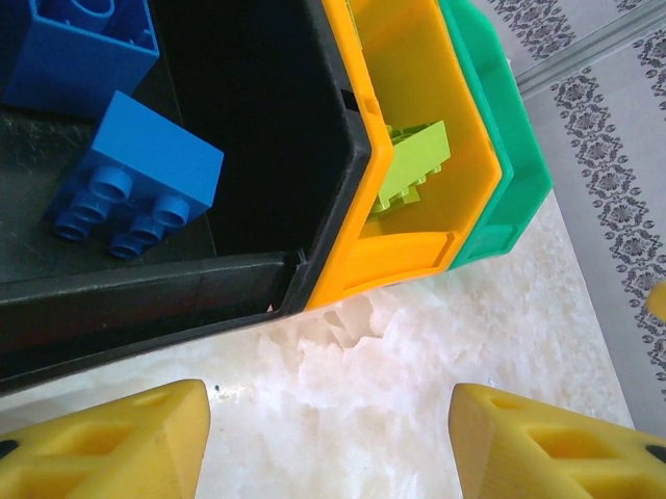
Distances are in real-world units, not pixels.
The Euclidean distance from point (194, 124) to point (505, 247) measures 25 cm.
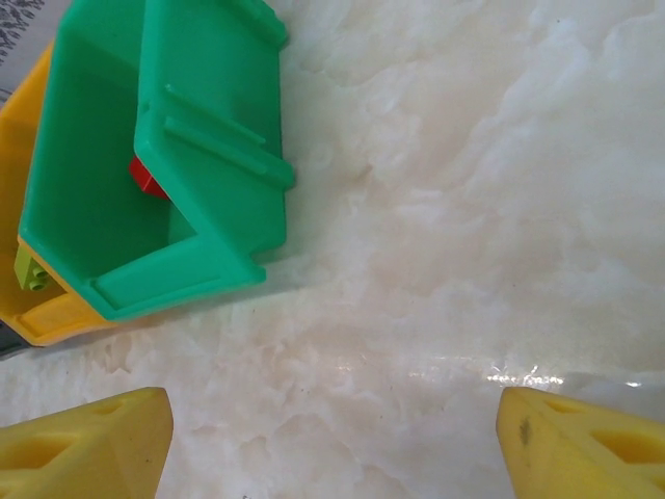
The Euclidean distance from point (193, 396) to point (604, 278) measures 20 cm.
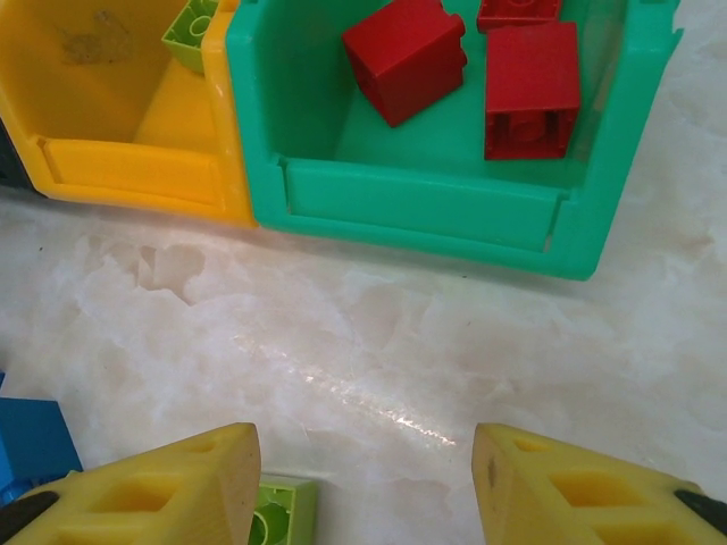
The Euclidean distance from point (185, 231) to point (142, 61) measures 10 cm.
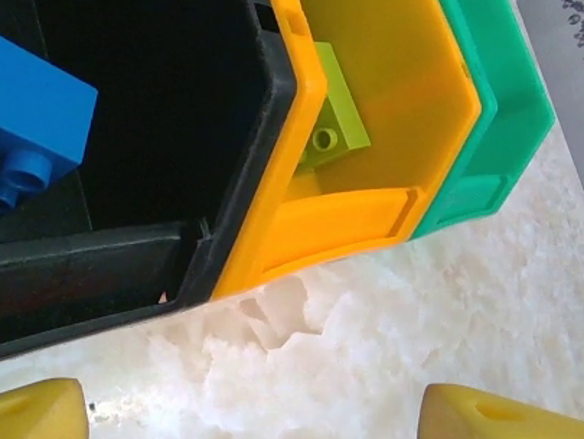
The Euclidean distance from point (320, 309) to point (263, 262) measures 8 cm.
